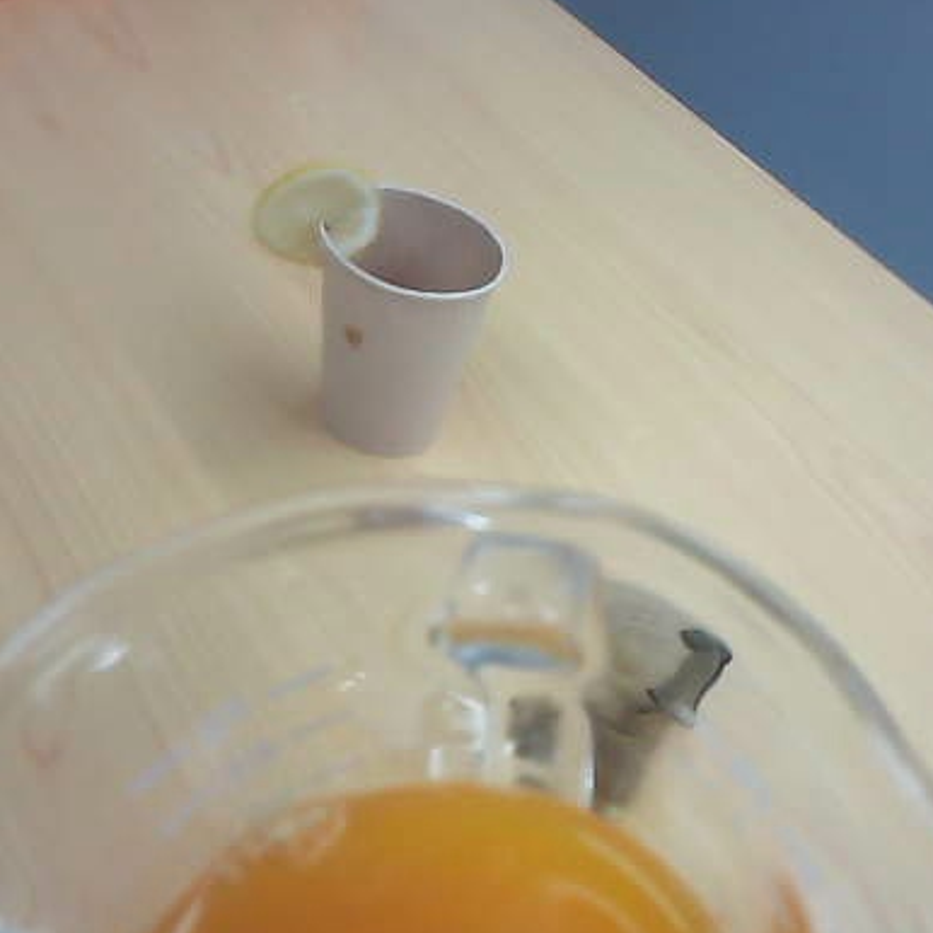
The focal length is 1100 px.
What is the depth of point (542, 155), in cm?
71.5
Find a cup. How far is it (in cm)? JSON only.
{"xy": [402, 308], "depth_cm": 41.1}
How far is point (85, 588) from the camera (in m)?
0.39
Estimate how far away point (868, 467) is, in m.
0.58
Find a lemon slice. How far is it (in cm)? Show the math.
Location: (313, 194)
Edge pixels: (252, 212), (378, 212)
Span in pixels = 378 - 252 = 126 px
True span: about 4.7 cm
Depth = focal length * true span / span in pixels = 1100 * 4.7 / 126 = 41.0 cm
